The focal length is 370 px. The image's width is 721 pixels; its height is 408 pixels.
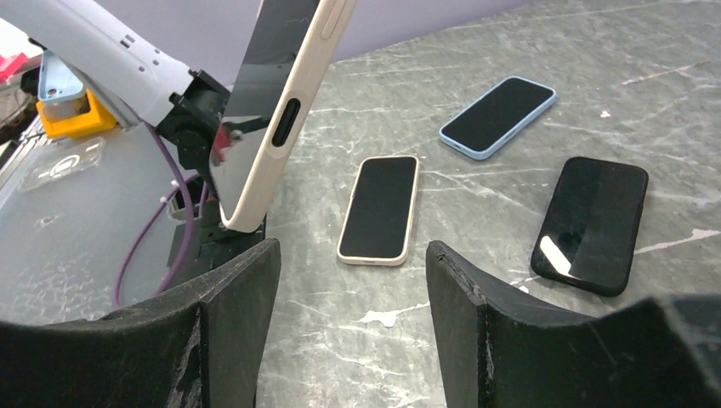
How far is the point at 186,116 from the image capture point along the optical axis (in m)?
0.391

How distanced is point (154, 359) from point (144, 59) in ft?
1.324

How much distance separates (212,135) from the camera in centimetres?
40.6

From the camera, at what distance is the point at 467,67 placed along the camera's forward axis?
0.572m

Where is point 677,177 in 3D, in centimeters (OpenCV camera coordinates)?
(30.9, -2.5, 36.3)

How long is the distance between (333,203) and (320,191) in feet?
0.099

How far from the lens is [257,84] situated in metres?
0.158

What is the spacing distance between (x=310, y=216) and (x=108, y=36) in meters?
0.271

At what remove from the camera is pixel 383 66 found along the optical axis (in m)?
0.633

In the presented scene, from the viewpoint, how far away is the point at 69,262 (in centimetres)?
50.1

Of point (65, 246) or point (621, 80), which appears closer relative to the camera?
point (621, 80)

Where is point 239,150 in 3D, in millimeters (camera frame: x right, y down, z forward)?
(-55, -22, 157)

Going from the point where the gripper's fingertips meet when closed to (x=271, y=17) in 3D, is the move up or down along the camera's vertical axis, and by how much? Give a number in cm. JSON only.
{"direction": "up", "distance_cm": 10.0}

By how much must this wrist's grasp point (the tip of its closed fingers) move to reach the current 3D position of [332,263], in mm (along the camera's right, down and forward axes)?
(-32, 47, 247)

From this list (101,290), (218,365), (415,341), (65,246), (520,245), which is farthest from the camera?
(65,246)

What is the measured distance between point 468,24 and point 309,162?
0.398 meters

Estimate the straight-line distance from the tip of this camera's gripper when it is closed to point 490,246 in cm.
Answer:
25.1

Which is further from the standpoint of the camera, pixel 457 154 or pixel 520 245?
pixel 457 154

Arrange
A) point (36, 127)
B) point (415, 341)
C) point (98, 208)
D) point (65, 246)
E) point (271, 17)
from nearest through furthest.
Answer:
point (271, 17)
point (415, 341)
point (65, 246)
point (98, 208)
point (36, 127)

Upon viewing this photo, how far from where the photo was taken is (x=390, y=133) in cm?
51.4

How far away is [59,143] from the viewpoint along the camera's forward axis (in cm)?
74.6

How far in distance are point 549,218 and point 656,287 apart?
0.327 ft

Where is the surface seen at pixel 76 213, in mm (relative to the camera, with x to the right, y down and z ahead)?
(-455, 18, 572)

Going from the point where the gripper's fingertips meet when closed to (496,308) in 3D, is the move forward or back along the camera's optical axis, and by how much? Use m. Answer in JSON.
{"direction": "back", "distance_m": 0.072}

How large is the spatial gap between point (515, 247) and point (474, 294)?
0.294 meters

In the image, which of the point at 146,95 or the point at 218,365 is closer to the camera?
the point at 218,365

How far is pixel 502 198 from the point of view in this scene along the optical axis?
39.7 centimetres
